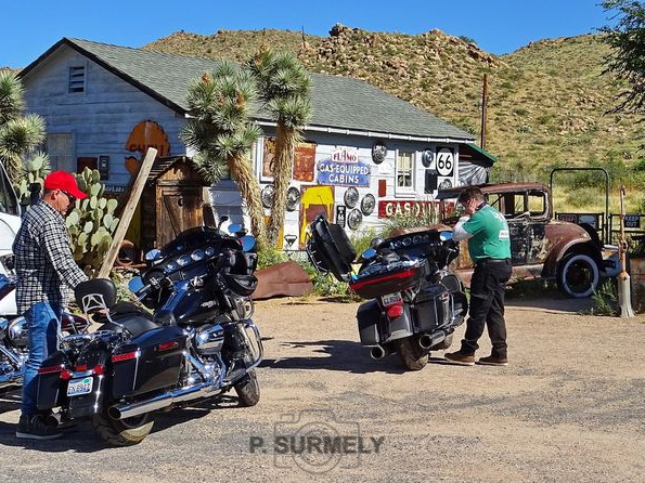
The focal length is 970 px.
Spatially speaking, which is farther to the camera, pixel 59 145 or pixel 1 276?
pixel 59 145

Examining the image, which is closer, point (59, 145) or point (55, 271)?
point (55, 271)

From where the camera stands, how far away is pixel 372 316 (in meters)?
9.03

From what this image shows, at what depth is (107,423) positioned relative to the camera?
253 inches

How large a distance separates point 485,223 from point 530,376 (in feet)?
4.96

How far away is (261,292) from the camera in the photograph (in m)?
15.4

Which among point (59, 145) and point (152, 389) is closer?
point (152, 389)

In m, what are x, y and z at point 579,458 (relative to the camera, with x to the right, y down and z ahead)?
(1.65, 1.40, 6.22)

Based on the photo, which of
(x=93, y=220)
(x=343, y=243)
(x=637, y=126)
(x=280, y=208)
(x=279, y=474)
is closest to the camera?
(x=279, y=474)

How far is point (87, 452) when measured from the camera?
6.49 meters

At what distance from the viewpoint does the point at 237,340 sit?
7.35m

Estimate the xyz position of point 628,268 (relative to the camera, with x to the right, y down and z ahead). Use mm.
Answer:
(4427, 385, 14012)

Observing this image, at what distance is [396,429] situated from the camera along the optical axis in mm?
7039

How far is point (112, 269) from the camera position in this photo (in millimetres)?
14598

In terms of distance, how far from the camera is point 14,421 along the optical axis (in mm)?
7618

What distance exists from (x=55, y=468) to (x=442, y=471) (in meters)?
2.43

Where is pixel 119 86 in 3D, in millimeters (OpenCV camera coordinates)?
(-4208, -3229, 20021)

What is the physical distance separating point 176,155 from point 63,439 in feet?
40.8

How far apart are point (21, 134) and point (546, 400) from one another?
11.2 meters

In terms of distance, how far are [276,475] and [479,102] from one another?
5213cm

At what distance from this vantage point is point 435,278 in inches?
371

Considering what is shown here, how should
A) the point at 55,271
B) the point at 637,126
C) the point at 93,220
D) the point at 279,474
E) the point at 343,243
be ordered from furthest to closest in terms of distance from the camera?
the point at 637,126 → the point at 93,220 → the point at 343,243 → the point at 55,271 → the point at 279,474

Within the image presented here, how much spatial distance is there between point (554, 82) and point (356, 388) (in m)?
56.6
